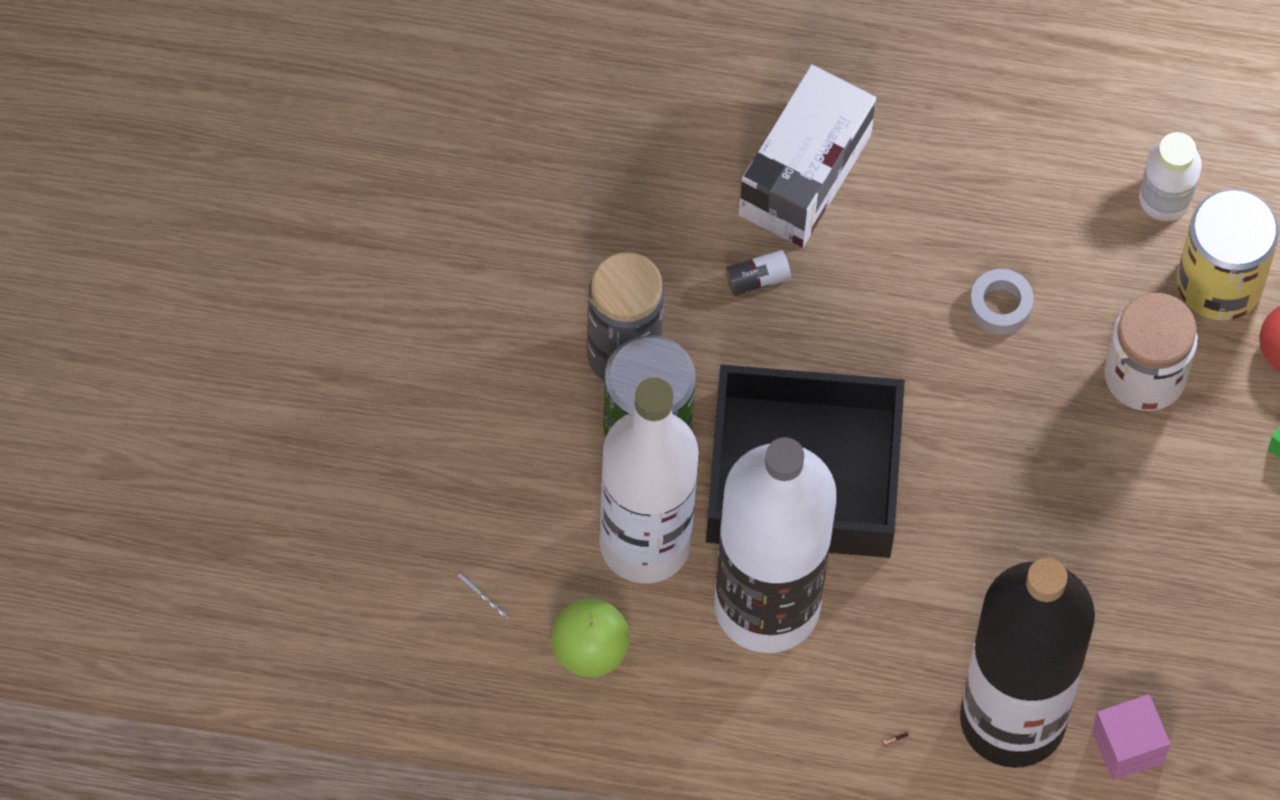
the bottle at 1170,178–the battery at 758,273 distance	0.4 metres
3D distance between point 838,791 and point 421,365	0.5 metres
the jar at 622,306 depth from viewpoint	4.5 metres
